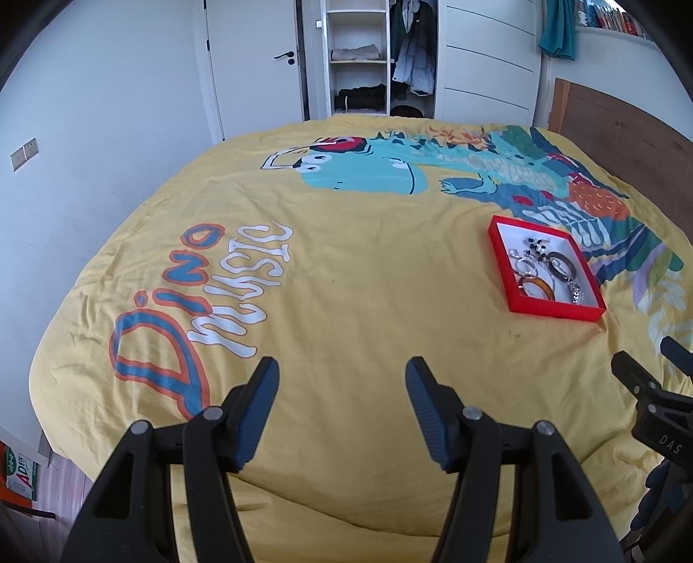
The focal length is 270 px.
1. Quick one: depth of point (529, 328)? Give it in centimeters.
It's roughly 31.0 cm from the lens.
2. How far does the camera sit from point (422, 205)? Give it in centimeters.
Approximately 51.6 cm.
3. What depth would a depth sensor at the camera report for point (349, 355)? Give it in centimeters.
It's 30.0 cm away.
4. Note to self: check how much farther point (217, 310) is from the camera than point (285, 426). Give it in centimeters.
10.0 cm behind.
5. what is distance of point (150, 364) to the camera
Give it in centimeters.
I'd say 27.8 cm.
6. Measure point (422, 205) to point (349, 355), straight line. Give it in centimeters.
That's roughly 36.8 cm.
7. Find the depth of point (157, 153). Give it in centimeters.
Approximately 133.4 cm.
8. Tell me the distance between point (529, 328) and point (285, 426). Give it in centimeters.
Somewhere around 34.4 cm.
